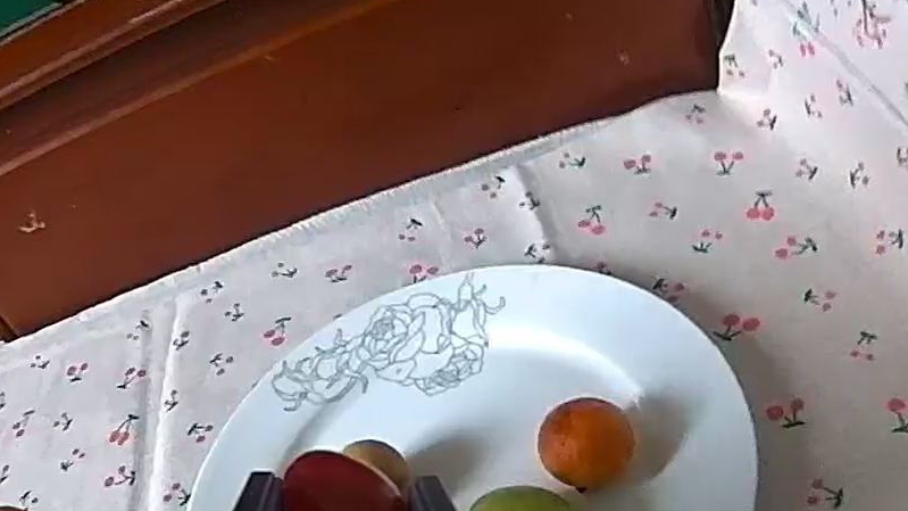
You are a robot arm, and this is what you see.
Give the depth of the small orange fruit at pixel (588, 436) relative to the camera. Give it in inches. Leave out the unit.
9.9

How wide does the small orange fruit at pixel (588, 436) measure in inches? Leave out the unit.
1.2

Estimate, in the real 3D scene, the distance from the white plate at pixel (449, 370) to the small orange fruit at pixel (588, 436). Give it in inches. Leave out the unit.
3.4

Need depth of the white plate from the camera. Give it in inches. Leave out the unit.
13.0

